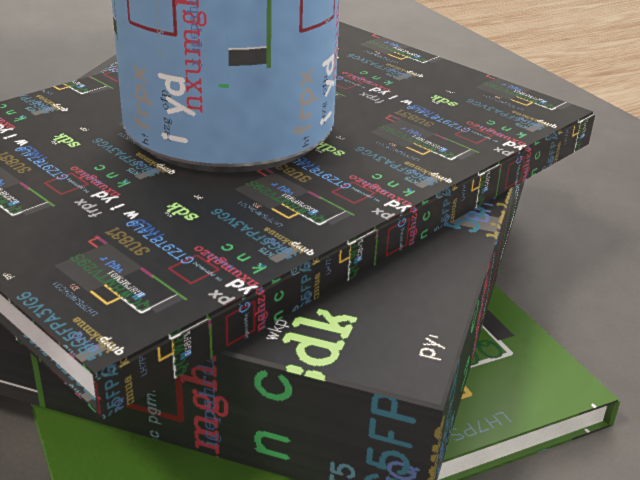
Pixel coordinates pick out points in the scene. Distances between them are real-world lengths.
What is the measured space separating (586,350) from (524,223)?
7.9 cm

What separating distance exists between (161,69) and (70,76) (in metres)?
0.24

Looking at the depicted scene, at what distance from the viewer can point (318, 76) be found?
250 mm

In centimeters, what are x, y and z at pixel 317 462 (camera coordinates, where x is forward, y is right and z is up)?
(21.4, -0.1, -5.4)

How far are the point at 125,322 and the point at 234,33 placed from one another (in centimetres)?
8.3

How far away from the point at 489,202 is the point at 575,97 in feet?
0.72

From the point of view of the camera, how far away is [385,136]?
280mm

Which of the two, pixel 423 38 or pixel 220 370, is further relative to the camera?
pixel 423 38

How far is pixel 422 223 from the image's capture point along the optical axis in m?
0.25

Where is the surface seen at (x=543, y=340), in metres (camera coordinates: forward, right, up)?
(0.273, 0.070, -0.031)

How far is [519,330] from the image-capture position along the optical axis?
276 mm

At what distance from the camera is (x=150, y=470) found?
0.728ft

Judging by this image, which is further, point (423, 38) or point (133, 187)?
point (423, 38)

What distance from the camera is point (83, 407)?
233 mm

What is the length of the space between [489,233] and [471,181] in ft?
0.05

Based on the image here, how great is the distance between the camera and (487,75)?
1.073ft

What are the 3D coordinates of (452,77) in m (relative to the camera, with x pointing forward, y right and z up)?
(0.324, 0.049, 0.060)

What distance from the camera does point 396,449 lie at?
0.20 m

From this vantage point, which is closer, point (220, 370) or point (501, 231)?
point (220, 370)

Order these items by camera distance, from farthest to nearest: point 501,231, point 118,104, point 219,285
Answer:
point 118,104 → point 501,231 → point 219,285

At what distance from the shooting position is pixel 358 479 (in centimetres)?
21.3

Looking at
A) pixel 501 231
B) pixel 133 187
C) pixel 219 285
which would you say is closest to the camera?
pixel 219 285

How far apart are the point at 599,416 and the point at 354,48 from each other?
17.0 centimetres
